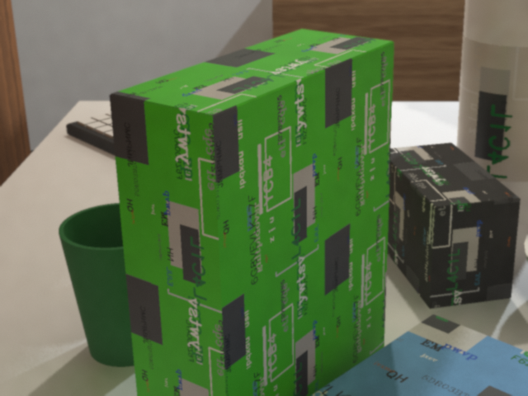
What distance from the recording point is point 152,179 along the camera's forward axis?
438 millimetres

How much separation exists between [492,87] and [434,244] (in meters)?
0.18

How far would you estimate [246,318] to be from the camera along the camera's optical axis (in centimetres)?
45.8

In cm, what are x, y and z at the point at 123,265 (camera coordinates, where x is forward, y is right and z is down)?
(55.7, -8.6, 4.1)

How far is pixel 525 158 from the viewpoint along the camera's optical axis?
75.9 centimetres

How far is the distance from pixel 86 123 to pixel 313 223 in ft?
1.89

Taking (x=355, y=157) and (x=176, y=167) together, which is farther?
(x=355, y=157)

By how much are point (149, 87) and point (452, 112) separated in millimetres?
690

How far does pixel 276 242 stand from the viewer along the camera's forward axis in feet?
1.53

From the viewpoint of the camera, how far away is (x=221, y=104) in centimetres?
41.6

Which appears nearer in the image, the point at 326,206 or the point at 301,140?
the point at 301,140

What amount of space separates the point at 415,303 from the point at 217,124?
309mm

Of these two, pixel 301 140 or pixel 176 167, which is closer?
pixel 176 167

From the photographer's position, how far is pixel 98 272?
1.836 ft

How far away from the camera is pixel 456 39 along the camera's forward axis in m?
2.70

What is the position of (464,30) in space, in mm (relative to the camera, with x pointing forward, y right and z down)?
(761, 167, -139)

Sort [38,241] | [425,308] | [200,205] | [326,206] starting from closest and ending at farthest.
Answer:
[200,205]
[326,206]
[425,308]
[38,241]

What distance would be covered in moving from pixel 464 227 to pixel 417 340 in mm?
116

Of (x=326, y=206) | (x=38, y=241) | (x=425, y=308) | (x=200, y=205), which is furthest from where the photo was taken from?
(x=38, y=241)

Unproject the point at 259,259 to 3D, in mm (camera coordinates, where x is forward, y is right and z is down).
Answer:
(456, -2, 31)

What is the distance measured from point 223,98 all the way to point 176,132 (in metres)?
0.03

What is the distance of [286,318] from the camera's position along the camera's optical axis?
49.1 centimetres

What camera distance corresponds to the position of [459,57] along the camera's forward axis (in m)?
2.72
